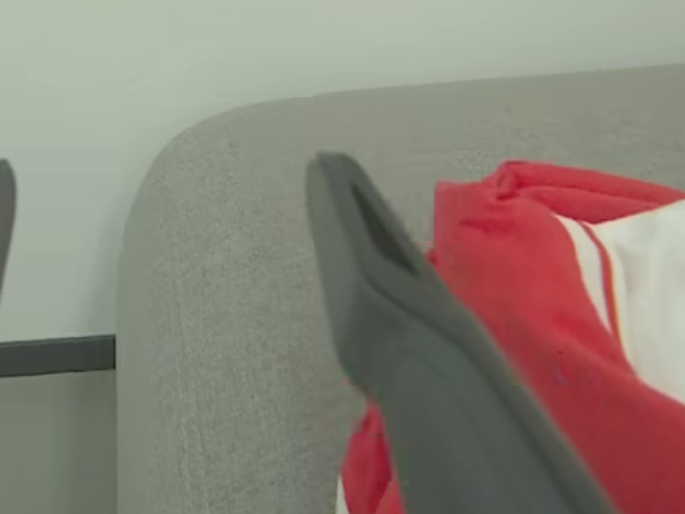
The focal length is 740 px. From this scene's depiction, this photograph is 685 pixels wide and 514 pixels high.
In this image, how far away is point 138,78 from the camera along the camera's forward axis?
518 millimetres

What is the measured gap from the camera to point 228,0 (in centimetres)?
51.6

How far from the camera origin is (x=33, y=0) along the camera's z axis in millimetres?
468

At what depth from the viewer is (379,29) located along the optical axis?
564mm

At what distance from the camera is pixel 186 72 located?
528mm

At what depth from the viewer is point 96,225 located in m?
0.557

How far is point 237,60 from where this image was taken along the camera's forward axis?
21.16 inches

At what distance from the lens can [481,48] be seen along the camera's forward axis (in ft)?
1.960
